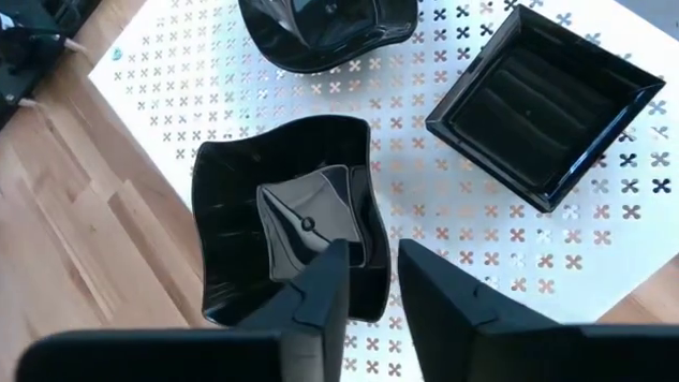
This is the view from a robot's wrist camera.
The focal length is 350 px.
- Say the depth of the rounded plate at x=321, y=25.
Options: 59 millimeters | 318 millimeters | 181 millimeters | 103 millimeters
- 181 millimeters
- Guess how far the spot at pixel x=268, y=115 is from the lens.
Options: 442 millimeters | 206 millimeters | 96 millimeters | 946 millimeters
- 206 millimeters
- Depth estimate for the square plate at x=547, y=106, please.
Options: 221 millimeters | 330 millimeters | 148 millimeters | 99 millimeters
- 148 millimeters
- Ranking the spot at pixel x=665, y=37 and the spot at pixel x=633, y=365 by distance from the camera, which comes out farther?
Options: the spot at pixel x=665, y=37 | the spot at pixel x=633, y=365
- the spot at pixel x=665, y=37
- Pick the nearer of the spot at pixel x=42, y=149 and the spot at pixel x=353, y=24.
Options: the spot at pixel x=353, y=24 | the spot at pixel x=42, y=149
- the spot at pixel x=353, y=24
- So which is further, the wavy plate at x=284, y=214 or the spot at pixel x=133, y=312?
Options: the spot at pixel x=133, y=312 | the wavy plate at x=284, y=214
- the spot at pixel x=133, y=312
